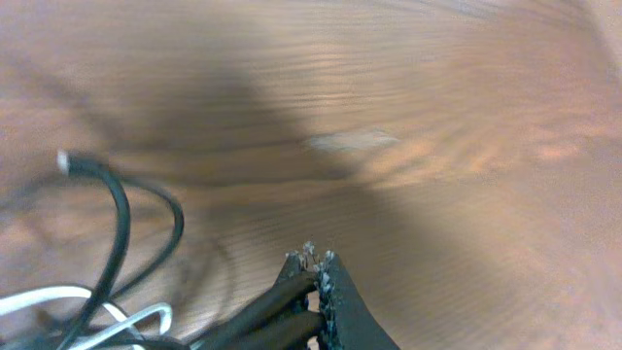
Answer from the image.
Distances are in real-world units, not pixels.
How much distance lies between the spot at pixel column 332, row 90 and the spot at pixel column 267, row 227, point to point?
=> approximately 13.3 cm
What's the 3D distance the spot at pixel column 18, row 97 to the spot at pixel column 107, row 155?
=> approximately 6.1 cm
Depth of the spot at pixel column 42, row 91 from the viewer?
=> approximately 19.7 cm
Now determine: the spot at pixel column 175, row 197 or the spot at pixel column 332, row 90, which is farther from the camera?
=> the spot at pixel column 332, row 90
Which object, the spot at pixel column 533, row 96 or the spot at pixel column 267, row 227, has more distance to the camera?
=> the spot at pixel column 533, row 96
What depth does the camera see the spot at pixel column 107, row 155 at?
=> approximately 20.1 cm
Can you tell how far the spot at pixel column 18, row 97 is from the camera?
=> approximately 19.2 cm
